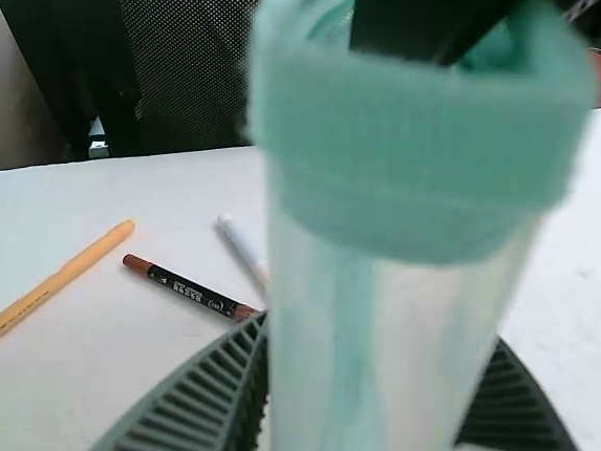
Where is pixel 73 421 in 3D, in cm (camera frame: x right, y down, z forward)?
(-11.5, 9.9, 24.3)

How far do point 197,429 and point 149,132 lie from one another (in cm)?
63.0

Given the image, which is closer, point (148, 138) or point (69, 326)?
point (69, 326)

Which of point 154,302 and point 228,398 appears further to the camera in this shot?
point 154,302

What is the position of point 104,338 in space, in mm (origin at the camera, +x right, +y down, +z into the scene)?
(-116, 67, 284)

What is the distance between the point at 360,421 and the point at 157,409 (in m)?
0.04

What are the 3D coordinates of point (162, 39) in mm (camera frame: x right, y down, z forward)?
(-165, -222, 570)

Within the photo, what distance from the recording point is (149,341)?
10.98 inches

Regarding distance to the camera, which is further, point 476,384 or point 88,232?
point 88,232

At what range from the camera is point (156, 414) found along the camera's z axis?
0.09 metres

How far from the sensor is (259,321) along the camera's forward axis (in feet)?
0.41

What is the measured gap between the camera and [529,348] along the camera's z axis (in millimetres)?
261

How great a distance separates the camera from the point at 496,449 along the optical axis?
8.0cm

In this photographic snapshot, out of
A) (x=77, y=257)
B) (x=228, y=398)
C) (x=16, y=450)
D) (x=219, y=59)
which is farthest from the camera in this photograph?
(x=219, y=59)

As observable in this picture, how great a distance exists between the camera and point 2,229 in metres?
0.38

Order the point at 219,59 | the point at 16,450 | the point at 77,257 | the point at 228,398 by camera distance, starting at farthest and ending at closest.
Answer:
the point at 219,59
the point at 77,257
the point at 16,450
the point at 228,398

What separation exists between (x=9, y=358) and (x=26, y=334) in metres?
0.02

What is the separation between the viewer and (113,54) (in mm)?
581

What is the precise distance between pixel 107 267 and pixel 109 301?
34 mm

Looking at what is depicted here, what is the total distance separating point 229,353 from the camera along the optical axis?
0.11m

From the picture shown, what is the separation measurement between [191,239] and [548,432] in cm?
29.5

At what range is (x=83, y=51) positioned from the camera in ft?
1.89
